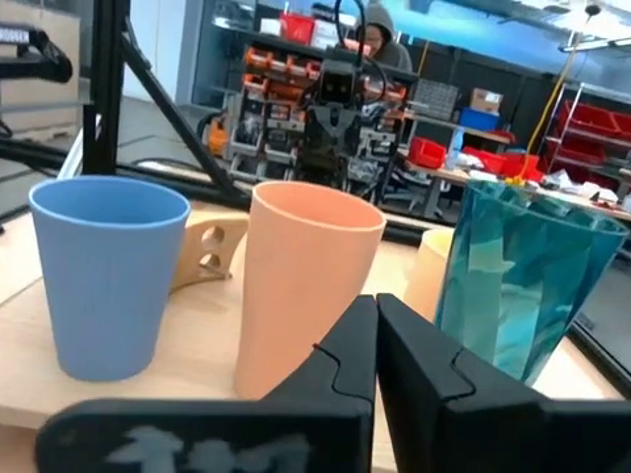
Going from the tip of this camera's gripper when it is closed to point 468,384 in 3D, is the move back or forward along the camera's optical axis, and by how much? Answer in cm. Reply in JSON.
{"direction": "back", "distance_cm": 4.8}

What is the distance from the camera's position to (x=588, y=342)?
0.501 meters

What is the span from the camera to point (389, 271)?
621 millimetres

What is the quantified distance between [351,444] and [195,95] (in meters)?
5.518

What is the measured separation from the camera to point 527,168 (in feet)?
7.965

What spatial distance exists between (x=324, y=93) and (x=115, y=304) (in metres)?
0.427

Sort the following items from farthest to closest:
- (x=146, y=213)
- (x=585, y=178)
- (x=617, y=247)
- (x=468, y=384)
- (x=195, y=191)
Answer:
(x=585, y=178) → (x=195, y=191) → (x=146, y=213) → (x=617, y=247) → (x=468, y=384)

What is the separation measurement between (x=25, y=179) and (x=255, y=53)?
6.515 ft

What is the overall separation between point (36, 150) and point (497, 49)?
4.784m

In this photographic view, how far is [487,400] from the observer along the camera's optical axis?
56 mm

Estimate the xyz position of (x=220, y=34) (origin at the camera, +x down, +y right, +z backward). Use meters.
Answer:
(-2.302, -1.083, -4.887)

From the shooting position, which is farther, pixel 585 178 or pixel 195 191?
pixel 585 178

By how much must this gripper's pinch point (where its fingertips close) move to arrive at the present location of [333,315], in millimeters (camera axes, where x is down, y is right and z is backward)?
(25, -5, -126)

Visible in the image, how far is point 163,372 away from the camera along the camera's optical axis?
271 millimetres

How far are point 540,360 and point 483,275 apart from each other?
0.063m

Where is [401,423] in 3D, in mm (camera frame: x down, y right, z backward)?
(35, 16, -78)

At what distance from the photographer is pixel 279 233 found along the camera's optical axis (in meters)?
0.213

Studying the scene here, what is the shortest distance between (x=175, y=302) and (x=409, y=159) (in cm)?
208.1

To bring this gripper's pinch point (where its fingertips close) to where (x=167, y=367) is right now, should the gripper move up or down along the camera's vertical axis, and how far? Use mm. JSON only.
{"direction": "down", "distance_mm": 65}

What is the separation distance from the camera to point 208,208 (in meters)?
0.710

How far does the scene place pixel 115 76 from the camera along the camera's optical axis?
2.191 ft

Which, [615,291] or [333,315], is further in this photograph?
[615,291]

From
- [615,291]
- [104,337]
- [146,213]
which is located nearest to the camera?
[104,337]

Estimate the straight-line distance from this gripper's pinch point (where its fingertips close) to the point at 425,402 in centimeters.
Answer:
4.5

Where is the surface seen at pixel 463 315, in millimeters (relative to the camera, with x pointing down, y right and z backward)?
(46, 86, -244)

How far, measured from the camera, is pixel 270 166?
91.42 inches

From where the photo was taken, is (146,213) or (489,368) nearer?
(489,368)
